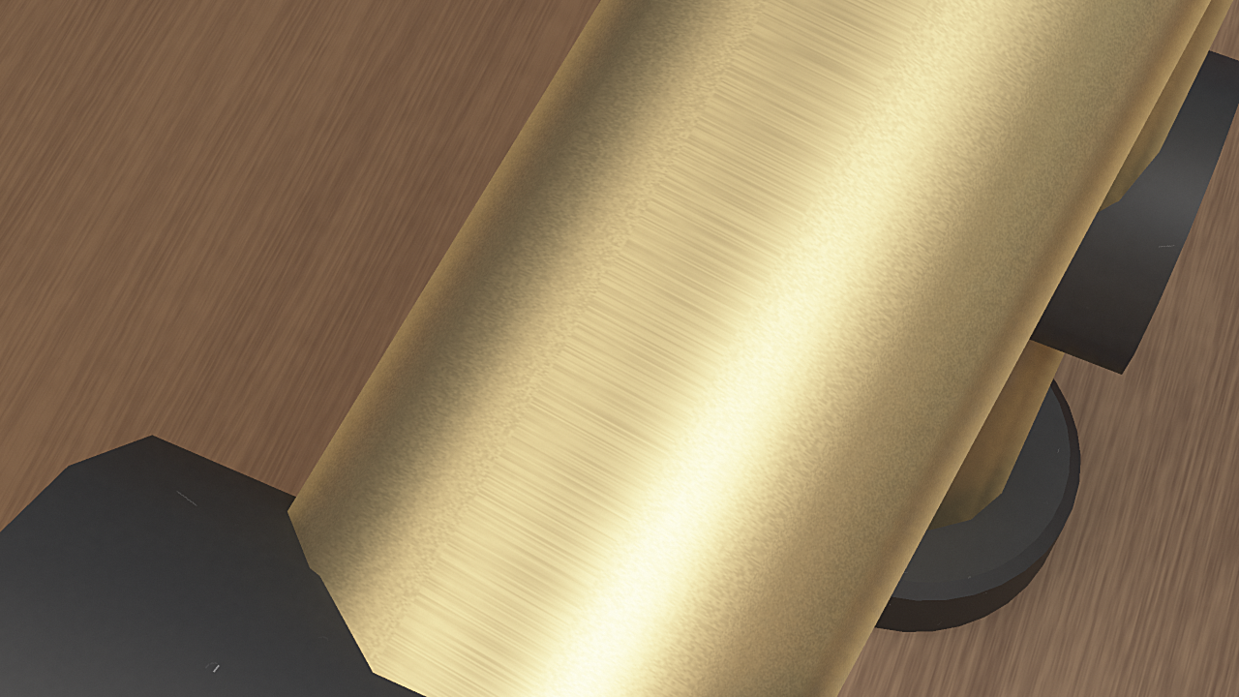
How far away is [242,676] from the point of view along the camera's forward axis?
6.67 inches

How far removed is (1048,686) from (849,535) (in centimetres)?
42.4

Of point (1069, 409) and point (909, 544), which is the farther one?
point (1069, 409)

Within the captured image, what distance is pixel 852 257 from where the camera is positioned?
7.16 inches

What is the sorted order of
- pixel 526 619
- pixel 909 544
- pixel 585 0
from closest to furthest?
1. pixel 526 619
2. pixel 909 544
3. pixel 585 0

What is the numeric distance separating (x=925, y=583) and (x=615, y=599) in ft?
1.322

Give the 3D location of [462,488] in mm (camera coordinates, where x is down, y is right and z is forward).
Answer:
(13, -14, 177)

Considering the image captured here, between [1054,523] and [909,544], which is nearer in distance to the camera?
[909,544]

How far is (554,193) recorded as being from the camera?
0.618ft

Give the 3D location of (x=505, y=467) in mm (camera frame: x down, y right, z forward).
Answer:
(11, -10, 176)

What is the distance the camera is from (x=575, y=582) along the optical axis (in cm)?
17.3

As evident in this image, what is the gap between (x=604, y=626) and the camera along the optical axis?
0.173 meters

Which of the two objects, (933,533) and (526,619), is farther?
(933,533)

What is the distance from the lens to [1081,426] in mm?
626

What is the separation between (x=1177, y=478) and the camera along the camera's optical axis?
2.027 feet

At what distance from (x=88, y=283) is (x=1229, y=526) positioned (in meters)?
1.243

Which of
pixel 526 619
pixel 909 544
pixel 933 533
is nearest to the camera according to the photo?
pixel 526 619

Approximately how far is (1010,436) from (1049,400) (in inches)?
2.79

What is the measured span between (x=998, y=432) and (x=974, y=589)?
67mm

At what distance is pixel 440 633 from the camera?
0.173 meters

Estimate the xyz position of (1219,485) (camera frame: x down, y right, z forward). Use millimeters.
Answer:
(43, 188, 617)

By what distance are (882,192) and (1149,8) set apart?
0.038 metres

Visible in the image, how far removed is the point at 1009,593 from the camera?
58.4cm
